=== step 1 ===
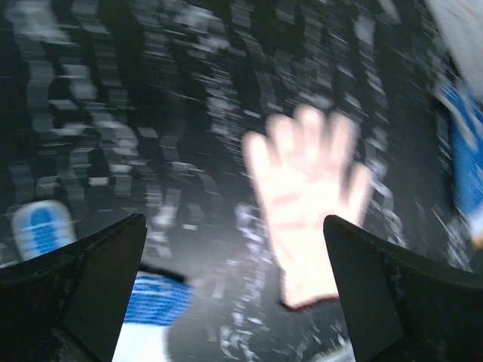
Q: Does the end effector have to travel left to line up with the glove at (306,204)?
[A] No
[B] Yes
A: A
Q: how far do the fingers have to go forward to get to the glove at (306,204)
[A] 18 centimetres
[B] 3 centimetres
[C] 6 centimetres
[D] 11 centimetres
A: D
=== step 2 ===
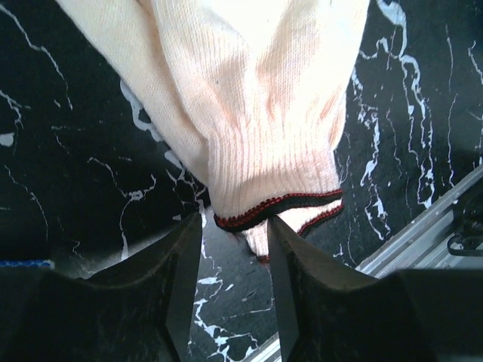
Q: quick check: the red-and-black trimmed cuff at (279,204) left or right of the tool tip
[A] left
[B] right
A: B
